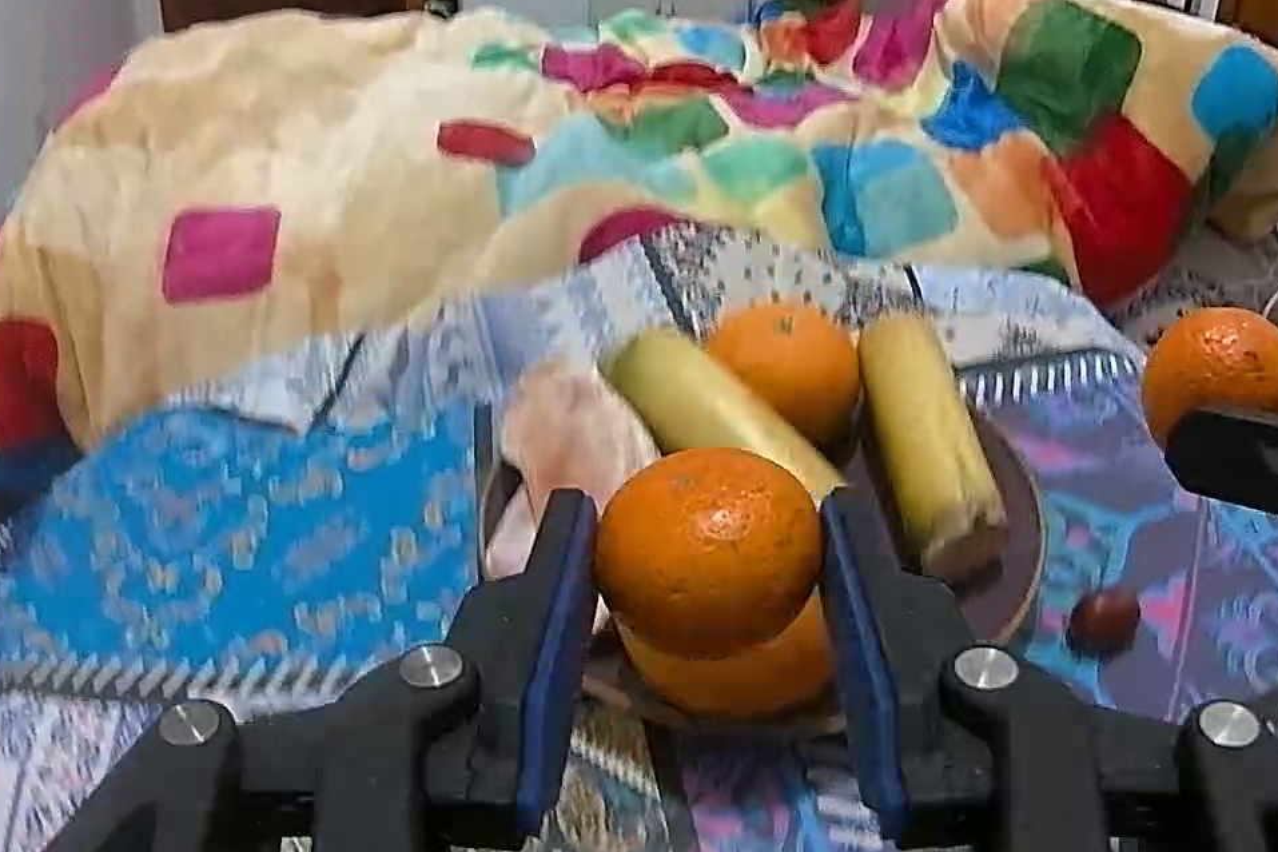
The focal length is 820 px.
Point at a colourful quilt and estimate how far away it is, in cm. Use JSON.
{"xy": [267, 180], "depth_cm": 55.7}
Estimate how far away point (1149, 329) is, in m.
0.673
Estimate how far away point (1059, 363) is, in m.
0.373
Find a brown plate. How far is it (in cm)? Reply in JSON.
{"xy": [994, 597], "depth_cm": 23.8}
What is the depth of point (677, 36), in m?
1.076
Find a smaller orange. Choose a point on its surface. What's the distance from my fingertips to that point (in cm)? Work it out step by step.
Where the fingertips would meet: at (711, 519), depth ~ 13.1 cm
Smaller orange: at (787, 350), depth ~ 30.3 cm
Forward = object depth - fingertip depth = 30.3 - 13.1 = 17.2 cm
Right of the fingertips ~ 2.8 cm
Down from the fingertips ~ -1.8 cm
Straight-line distance = sqrt(forward**2 + right**2 + down**2) = sqrt(17.2**2 + 2.8**2 + (-1.8)**2) = 17.5 cm
